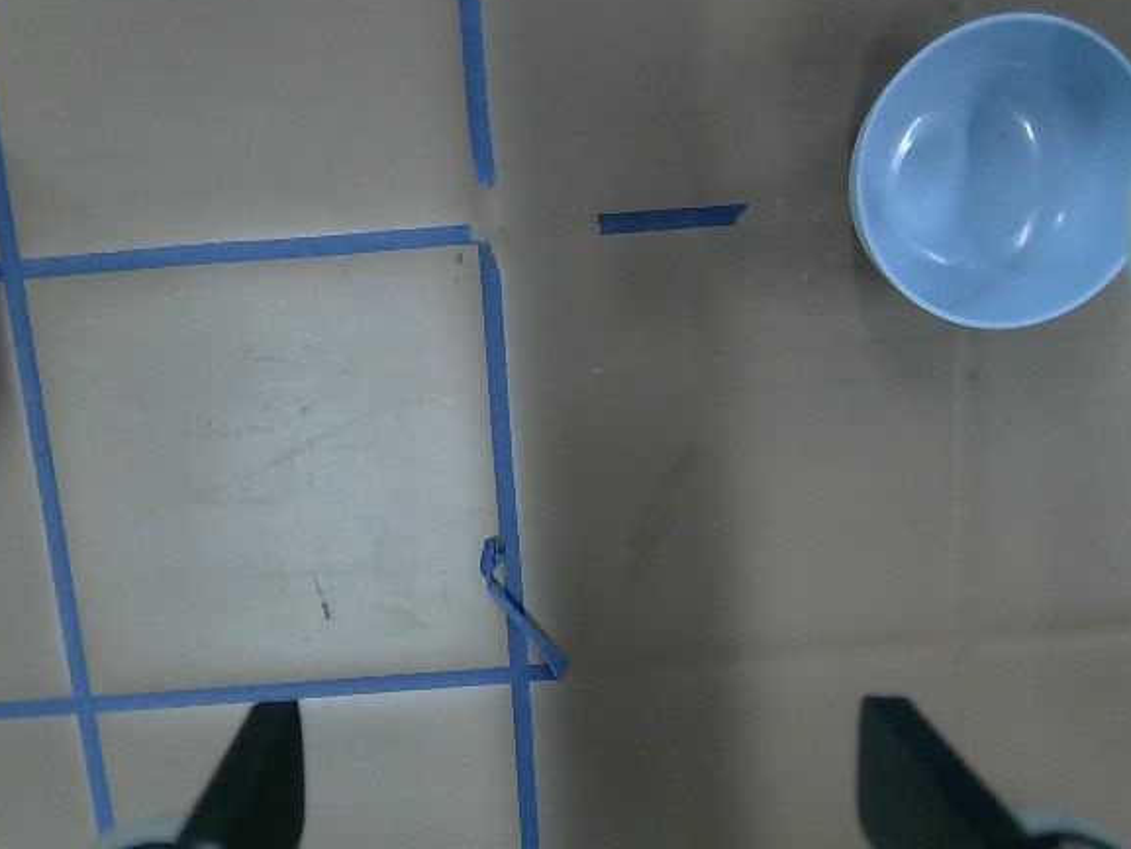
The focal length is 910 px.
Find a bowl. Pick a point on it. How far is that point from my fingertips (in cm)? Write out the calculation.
Where the fingertips would meet: pixel (584, 707), depth ~ 16.0 cm
Bowl: pixel (994, 153), depth ~ 44.3 cm
Ahead = object depth - fingertip depth = 44.3 - 16.0 = 28.3 cm
Right of the fingertips ~ 22.1 cm
Down from the fingertips ~ -16.8 cm
Distance = sqrt(ahead**2 + right**2 + down**2) = sqrt(28.3**2 + 22.1**2 + (-16.8)**2) = 39.6 cm
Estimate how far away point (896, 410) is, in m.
0.472
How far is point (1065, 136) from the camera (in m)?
0.432
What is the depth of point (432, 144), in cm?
44.5
